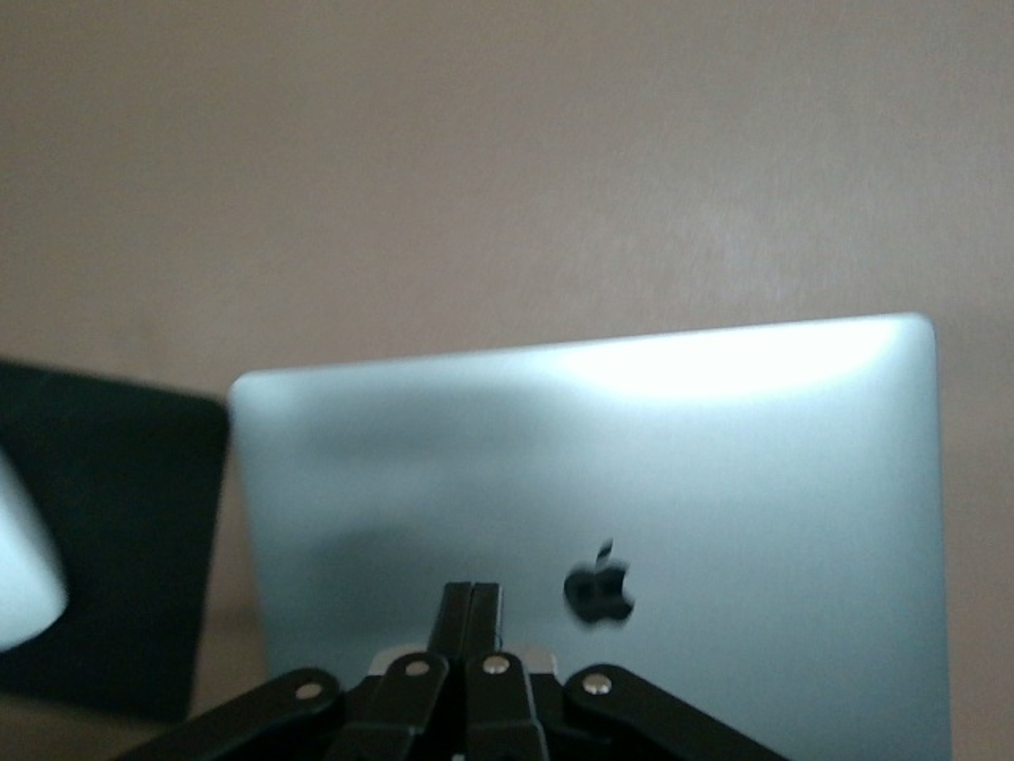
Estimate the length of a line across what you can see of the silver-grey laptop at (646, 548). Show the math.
Physical span ≈ 30.5 cm
Edge pixels: (257, 563), (941, 537)
Span in the image = √((941 − 257)² + (563 − 537)²) = 684 px
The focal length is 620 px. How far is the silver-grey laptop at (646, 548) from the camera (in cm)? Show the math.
Depth = focal length × physical span / span in the image = 620 × 30.5 / 684 = 27.6 cm
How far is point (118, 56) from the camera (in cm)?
26.6
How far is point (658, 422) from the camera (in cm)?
26.7
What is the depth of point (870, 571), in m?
0.269
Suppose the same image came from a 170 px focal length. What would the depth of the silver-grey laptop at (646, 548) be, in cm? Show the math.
Depth = focal length × physical span / span in the image = 170 × 30.5 / 684 = 7.6 cm
